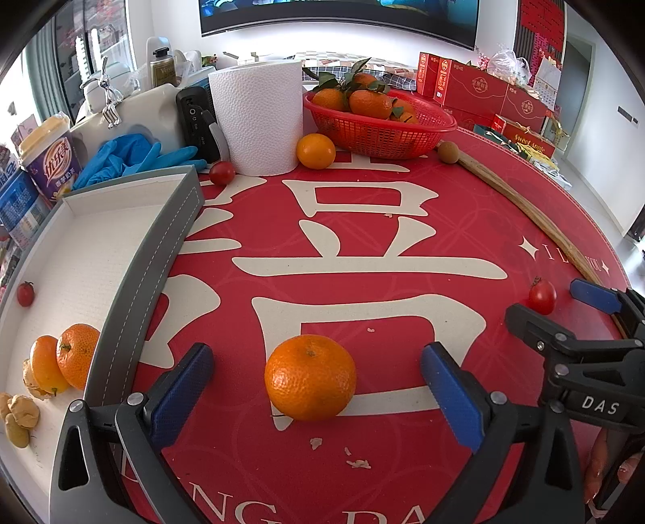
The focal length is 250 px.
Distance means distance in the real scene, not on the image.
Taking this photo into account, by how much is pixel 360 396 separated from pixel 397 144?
201 mm

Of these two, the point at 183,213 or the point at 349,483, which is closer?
the point at 349,483

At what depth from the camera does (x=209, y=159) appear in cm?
21.1

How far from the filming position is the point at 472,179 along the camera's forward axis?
0.693 feet

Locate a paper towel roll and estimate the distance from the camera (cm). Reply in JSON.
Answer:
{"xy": [258, 117], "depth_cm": 15.8}

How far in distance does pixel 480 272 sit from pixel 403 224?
64mm

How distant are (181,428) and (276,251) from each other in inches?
4.33

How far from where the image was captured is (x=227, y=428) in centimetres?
9.0

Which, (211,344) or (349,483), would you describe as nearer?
(349,483)

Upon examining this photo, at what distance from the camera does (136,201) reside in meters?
0.173

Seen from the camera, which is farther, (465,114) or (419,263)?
(465,114)

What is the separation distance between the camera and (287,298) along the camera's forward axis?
0.426 feet

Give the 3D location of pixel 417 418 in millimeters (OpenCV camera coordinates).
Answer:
(45, 65, 92)

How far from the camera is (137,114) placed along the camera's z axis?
0.506ft

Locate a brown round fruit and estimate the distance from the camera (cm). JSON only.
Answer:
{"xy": [448, 151], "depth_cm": 21.2}

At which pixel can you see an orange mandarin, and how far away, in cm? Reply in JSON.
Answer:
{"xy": [311, 377], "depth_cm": 7.9}

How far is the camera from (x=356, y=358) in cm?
11.0

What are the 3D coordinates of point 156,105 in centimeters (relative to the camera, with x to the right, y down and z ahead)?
(-15.0, -15.9, 15.4)

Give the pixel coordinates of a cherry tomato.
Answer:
[25, 294]

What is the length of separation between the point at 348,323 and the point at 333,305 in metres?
0.013

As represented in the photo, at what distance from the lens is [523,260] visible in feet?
0.482
